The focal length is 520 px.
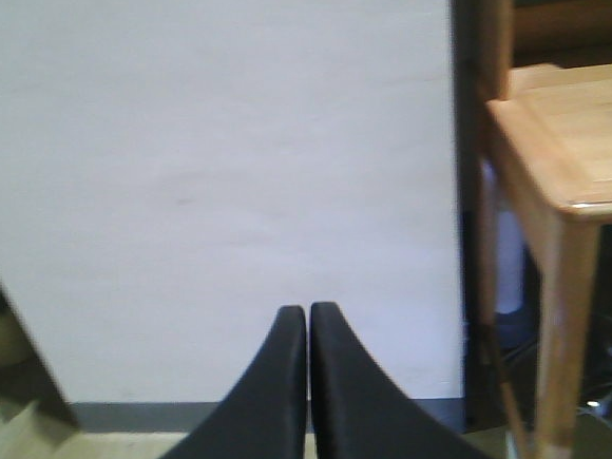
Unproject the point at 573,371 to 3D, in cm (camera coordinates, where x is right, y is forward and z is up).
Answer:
(32.5, 65.0, -17.3)

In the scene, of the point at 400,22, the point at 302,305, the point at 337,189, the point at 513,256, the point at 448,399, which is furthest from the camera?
the point at 513,256

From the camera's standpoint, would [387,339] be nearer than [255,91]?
No

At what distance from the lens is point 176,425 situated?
124.9 centimetres

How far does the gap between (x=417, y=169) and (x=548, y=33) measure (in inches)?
13.76

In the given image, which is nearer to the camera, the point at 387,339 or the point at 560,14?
the point at 560,14

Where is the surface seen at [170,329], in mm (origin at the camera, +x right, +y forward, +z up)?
(-272, 1060, -201)

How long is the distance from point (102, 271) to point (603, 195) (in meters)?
0.838

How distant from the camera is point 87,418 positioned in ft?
4.228

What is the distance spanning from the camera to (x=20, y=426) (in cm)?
139.4

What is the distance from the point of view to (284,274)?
957 millimetres

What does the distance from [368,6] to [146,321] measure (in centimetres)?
72.4

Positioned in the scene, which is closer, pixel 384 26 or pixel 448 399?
pixel 384 26

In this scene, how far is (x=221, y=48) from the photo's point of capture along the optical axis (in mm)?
741

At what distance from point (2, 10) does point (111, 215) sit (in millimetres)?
356

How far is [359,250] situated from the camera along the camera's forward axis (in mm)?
912

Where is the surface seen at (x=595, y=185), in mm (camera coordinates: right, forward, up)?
(290, 530, 45)

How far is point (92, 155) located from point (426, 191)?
0.549 m

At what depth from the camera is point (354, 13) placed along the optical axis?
2.292 feet

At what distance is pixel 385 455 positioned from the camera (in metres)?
0.064

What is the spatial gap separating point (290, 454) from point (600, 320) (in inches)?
61.35

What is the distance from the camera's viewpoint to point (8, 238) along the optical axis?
98.3 centimetres

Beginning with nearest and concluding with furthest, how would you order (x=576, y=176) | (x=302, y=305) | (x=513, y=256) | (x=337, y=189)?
(x=576, y=176) < (x=337, y=189) < (x=302, y=305) < (x=513, y=256)
